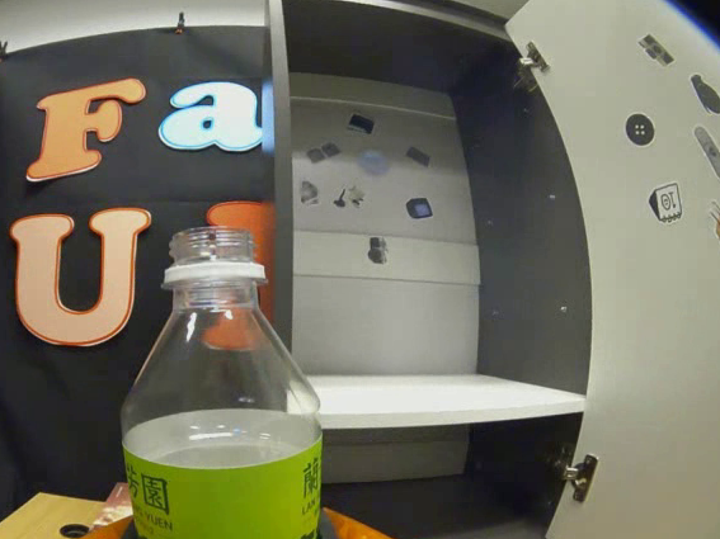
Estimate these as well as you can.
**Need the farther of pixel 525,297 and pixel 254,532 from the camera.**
Pixel 525,297.

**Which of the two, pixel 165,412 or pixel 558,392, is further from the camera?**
Pixel 558,392.

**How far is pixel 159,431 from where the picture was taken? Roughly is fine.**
Approximately 8 centimetres.

